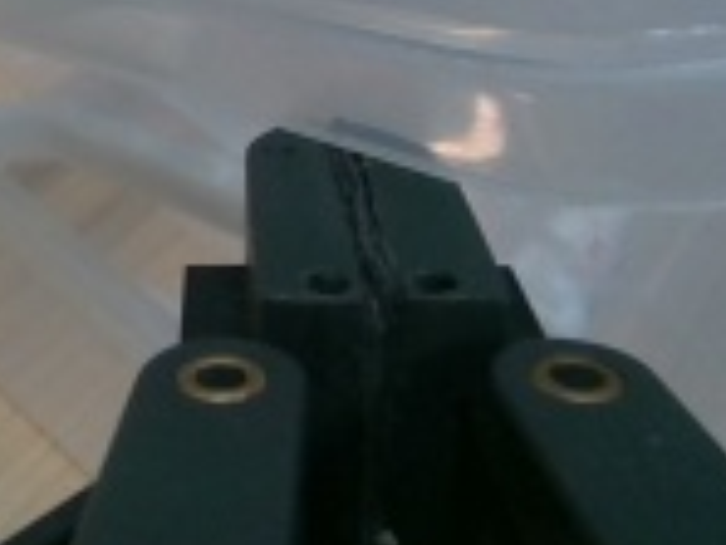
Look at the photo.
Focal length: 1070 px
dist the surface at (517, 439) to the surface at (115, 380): 16.9 cm
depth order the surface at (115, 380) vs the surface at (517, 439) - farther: the surface at (115, 380)
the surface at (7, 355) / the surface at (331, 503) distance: 17.6 cm
